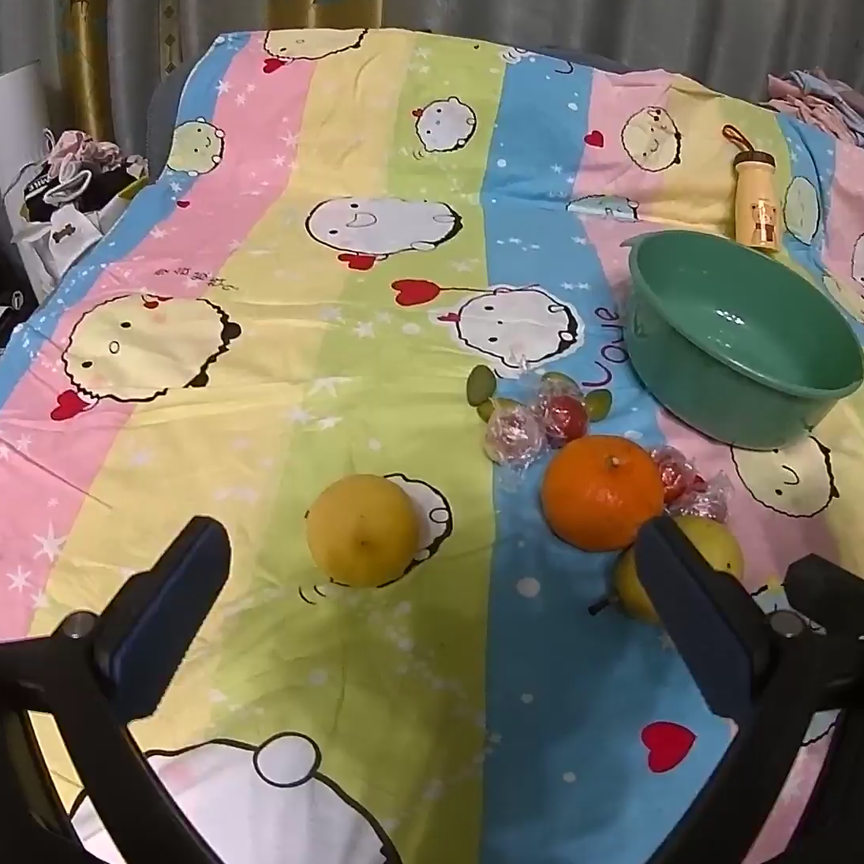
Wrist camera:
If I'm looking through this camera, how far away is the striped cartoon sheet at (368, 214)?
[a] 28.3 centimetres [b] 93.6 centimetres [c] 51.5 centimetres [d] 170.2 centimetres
c
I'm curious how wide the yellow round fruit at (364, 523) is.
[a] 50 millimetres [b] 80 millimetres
a
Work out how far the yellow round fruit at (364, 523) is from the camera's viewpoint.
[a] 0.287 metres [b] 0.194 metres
b
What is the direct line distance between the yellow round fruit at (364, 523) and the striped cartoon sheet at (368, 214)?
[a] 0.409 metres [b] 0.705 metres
a
